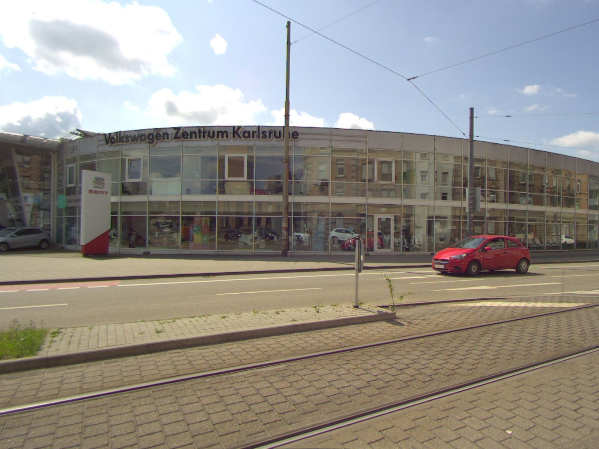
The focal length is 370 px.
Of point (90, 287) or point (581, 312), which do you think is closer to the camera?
point (581, 312)

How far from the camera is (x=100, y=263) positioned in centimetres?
1558

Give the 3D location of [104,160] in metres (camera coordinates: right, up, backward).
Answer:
(-12.70, 4.00, -24.59)

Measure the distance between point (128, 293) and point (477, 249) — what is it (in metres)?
11.6

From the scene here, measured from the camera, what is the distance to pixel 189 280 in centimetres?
1171

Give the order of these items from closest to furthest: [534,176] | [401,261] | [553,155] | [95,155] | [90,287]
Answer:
[90,287] < [401,261] < [95,155] < [553,155] < [534,176]

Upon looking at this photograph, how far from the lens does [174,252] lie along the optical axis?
2142 centimetres

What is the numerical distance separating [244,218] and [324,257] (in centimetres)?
2025

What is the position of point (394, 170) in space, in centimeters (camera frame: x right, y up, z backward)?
(654, 362, -2526)

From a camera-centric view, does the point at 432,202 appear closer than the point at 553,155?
Yes

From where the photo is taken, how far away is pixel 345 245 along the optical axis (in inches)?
888

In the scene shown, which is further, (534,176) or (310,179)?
(534,176)

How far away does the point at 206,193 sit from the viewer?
21.5m

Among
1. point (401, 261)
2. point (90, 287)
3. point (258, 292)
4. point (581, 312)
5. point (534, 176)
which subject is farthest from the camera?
point (534, 176)

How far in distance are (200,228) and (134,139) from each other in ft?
21.2

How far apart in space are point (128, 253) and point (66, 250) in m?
5.07

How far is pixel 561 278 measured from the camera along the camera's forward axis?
37.3ft

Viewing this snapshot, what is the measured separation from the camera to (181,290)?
30.5 ft

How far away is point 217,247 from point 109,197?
26.1 feet

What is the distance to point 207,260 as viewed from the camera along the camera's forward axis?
16.6m

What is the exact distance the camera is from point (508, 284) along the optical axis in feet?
33.4

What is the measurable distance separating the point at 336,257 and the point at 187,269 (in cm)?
771

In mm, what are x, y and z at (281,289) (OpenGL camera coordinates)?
(-478, -1641, -9749)
